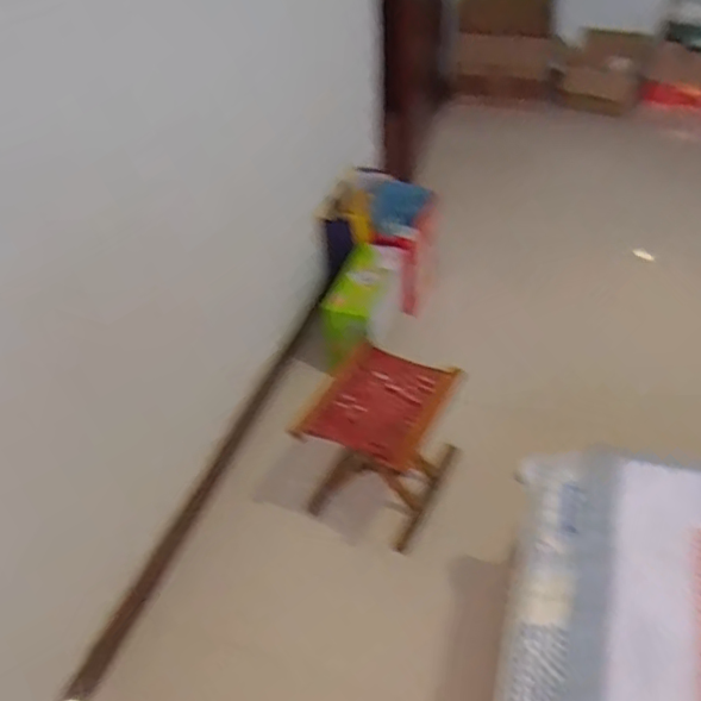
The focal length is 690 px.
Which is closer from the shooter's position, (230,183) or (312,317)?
(230,183)

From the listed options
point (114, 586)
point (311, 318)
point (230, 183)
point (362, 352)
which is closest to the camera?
point (230, 183)

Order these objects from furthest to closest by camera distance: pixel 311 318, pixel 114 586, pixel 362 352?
pixel 311 318 → pixel 362 352 → pixel 114 586

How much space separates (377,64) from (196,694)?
6.569 feet

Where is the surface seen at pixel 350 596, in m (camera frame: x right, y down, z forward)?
(0.000, 0.567, 1.595)

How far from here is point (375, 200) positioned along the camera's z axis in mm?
2141

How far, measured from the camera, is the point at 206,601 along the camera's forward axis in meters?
1.631

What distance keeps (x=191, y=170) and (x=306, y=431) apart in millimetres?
576

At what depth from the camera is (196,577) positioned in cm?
165.4

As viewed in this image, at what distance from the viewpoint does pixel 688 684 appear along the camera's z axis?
87.4 cm

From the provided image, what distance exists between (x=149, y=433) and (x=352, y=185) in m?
1.059

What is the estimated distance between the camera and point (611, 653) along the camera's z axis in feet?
2.961

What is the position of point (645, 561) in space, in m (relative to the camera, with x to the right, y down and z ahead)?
(0.427, 0.305, 1.002)

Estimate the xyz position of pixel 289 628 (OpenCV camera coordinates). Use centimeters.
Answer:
(-13.9, 63.9, 158.9)

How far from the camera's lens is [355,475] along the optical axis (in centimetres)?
168.6

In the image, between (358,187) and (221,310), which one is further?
(358,187)

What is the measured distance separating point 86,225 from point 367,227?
1.218 meters

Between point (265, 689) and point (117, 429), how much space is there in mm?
672

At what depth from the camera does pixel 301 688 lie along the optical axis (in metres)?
1.519

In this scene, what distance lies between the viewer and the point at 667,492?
1.090m

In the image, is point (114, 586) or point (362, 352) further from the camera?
point (362, 352)

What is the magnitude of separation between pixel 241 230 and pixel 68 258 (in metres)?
0.358

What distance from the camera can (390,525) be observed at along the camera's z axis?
1.627 m
